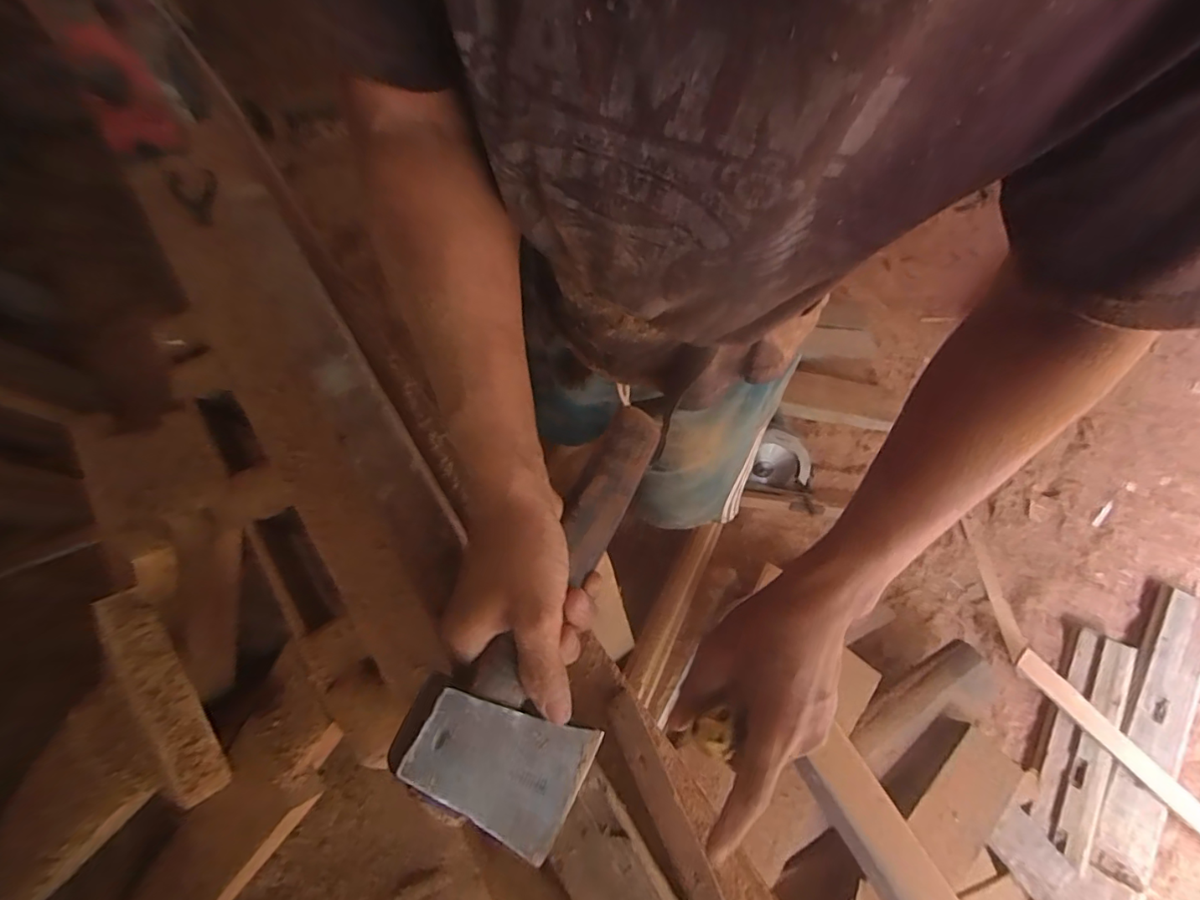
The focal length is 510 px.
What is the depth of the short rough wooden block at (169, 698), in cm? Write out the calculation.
Endpoints: (110, 595), (205, 801)
Physical size ≈ 20.1 cm
Size in the image = √((205 − 110)² + (801 − 595)²) = 227 px
Distance = focal length × physical size / size in the image = 510 × 20.1 / 227 = 45.2 cm
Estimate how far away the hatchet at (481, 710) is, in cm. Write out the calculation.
Endpoints: (655, 421), (436, 808)
Physical size ≈ 28.3 cm
Size in the image = √((655 − 436)² + (808 − 421)²) = 445 px
Distance = focal length × physical size / size in the image = 510 × 28.3 / 445 = 32.4 cm
